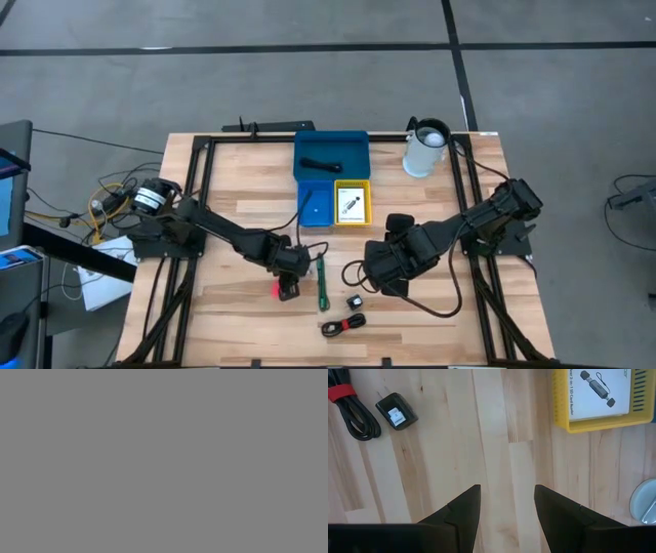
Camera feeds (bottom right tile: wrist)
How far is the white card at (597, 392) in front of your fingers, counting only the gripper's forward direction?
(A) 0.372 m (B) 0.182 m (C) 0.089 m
B
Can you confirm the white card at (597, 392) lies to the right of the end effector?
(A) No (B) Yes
B
